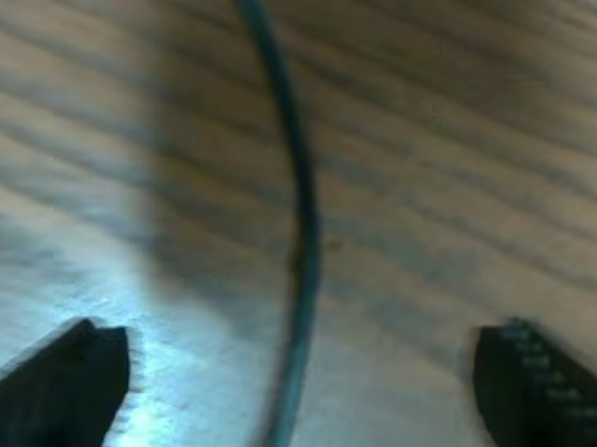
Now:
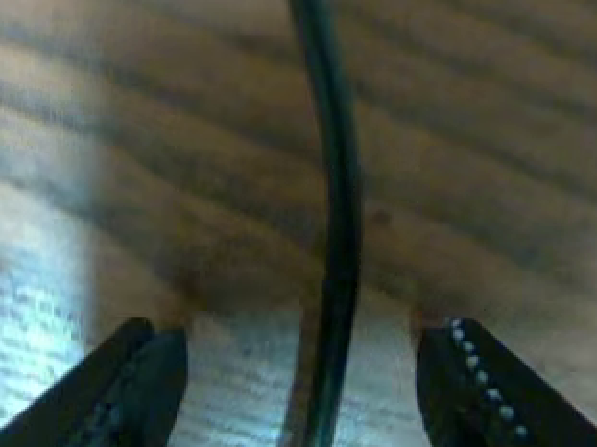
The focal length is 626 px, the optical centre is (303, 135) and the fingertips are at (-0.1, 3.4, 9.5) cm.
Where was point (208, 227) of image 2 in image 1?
[218, 251]
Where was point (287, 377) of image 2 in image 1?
[269, 357]
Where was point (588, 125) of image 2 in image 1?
[472, 187]
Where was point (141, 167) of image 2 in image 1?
[174, 210]
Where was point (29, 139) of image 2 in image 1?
[100, 190]
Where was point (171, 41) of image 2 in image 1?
[197, 127]
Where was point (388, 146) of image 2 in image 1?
[339, 198]
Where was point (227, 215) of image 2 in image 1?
[231, 244]
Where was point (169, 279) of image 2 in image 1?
[191, 286]
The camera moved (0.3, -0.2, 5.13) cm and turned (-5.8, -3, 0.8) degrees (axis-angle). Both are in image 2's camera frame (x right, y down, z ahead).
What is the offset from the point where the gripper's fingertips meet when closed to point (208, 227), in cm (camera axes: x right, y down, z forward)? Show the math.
Match in image 1: (218, 251)
Lens distortion: small
Corrected for the turn = (218, 251) rotated by (5.8, 3, -0.8) degrees = (253, 187)
Disparity in x = 253 − 208 = 45 px
Pixels from centre = 253 − 303 = -50 px
Depth = (focal length × move right − pixels from centre × move ahead) ÷ disparity = (626 × 0.3 − (-50) × 5.13) ÷ 45 = (187.8 − (-256.5)) ÷ 45 = 444.3 ÷ 45 = 9.9 cm
Right of the camera = (x − centre x) × depth ÷ focal length = (208 − 303) × 9.9 ÷ 626 = -1.5 cm
Down from the camera = (y − centre y) × depth ÷ focal length = (227 − 135) × 9.9 ÷ 626 = 1.5 cm
Offset = (right, down, depth) − fingertips = (-1.5, 1.5, 9.9) − (-0.1, 3.4, 9.5) = (-1.4, -1.9, 0.4) cm
If I closed now, would that point be between the fingertips? maybe
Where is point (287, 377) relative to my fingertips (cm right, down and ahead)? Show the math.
Match in image 1: (269, 357)
Lens distortion: small
Corrected for the turn = (269, 357) rotated by (5.8, 3, -0.8) degrees = (305, 288)
Disparity in y = 288 − 377 = -89 px
Pixels from centre = 288 − 135 = 153 px
Depth = (focal length × move down − pixels from centre × move ahead) ÷ disparity = (626 × (-0.2) − 153 × 5.13) ÷ (-89) = (-125.2 − 784.89) ÷ (-89) = -910.09 ÷ (-89) = 10.2 cm
Right of the camera = (x − centre x) × depth ÷ focal length = (287 − 303) × 10.2 ÷ 626 = -0.3 cm
Down from the camera = (y − centre y) × depth ÷ focal length = (377 − 135) × 10.2 ÷ 626 = 3.9 cm
Offset = (right, down, depth) − fingertips = (-0.3, 3.9, 10.2) − (-0.1, 3.4, 9.5) = (-0.2, 0.5, 0.7) cm
If I closed now, would that point be between the fingertips? yes
